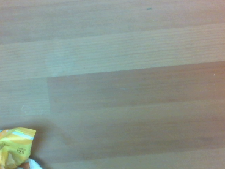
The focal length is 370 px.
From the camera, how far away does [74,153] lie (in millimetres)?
442

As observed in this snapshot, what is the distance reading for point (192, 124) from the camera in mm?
451

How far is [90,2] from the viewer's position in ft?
1.486

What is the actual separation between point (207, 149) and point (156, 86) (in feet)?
0.311

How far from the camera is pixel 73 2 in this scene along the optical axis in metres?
0.452

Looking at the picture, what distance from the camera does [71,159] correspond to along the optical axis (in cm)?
44.1

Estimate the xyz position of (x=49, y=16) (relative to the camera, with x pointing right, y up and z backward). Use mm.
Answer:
(-77, 82, -450)

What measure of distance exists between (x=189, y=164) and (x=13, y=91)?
22.8 cm

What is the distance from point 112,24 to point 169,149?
165 mm

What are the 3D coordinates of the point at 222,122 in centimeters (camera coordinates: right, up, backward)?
(13.0, -4.5, -45.3)

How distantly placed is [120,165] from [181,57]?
0.149 m

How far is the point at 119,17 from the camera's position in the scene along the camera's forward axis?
1.488 ft

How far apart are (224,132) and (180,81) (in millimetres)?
79

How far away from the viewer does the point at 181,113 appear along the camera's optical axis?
1.478 ft

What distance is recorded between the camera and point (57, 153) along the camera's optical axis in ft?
1.445

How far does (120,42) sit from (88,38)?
38 millimetres

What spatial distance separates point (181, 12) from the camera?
0.458 m

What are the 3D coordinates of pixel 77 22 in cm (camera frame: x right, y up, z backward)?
(-4.2, 7.5, -45.1)
